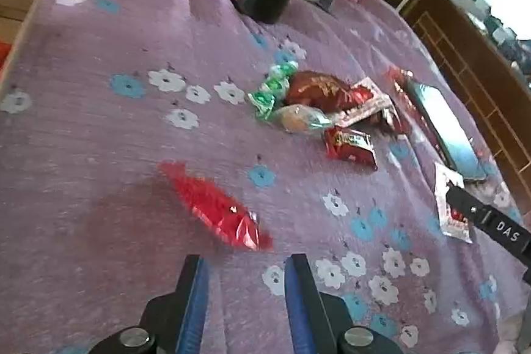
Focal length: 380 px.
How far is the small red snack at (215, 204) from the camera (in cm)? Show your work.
Actual size ≈ 2.1 cm
Edge pixels: (202, 222), (225, 192)
Size in the image = sqrt((225 - 202)^2 + (222 - 192)^2) = 38 px
Depth = focal length * actual size / size in the image = 380 * 2.1 / 38 = 21.0 cm
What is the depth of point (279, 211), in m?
0.231
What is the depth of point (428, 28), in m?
1.257
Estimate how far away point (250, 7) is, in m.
0.359
